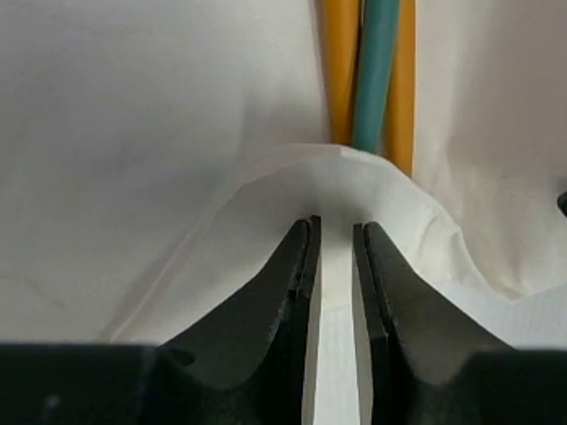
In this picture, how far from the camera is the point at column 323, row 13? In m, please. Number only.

0.13

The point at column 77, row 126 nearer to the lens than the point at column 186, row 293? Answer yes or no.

yes

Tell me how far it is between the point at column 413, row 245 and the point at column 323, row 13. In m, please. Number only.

0.07

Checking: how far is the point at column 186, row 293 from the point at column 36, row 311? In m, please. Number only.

0.03

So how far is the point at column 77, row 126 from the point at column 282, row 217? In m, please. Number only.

0.05

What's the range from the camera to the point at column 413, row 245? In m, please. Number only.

0.17

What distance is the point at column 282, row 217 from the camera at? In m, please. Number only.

0.15

